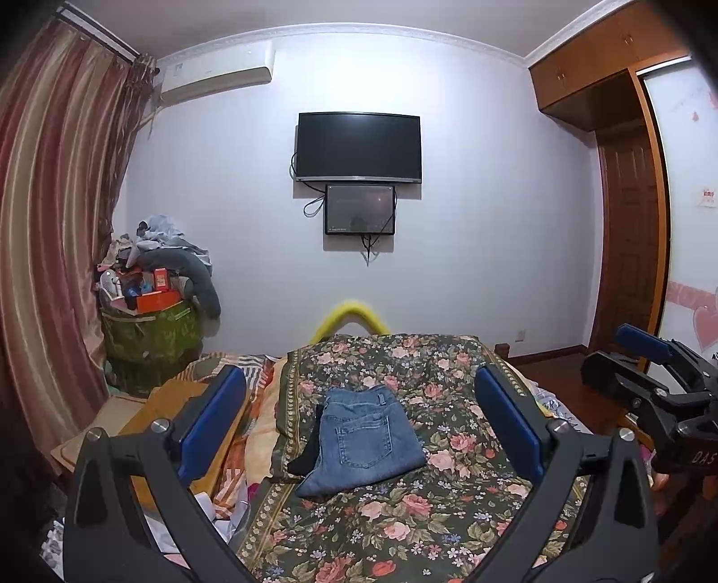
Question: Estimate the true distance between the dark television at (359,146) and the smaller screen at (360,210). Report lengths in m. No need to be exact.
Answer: 0.4

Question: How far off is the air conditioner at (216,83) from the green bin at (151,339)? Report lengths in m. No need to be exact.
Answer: 1.6

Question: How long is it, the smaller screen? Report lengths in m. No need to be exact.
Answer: 0.4

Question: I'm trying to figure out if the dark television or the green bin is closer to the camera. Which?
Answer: green bin

